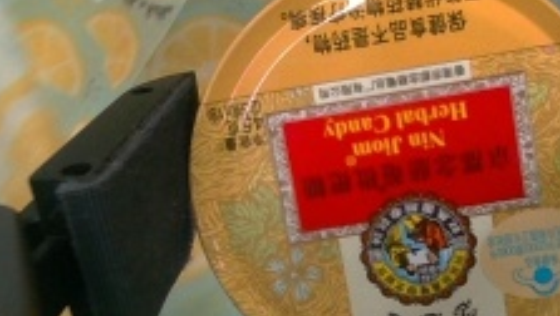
In camera coordinates, the spot at (234, 154) has a depth of 77 millimeters.
The spot at (410, 43) appears at a camera distance of 72 millimeters.
Between the spot at (136, 156) and the spot at (182, 38), the one that lies farther from the camera is the spot at (182, 38).
From the viewpoint of this photo, the spot at (239, 119) is 77 millimeters away.
The depth at the spot at (227, 141) is 77 millimeters.
The 3D distance between the spot at (410, 43) and the spot at (84, 221) comes to 47 millimeters.
As the crow flies, the spot at (136, 156) to the spot at (234, 154) is 13 millimeters.
In camera coordinates, the spot at (84, 221) has a depth of 67 millimeters.
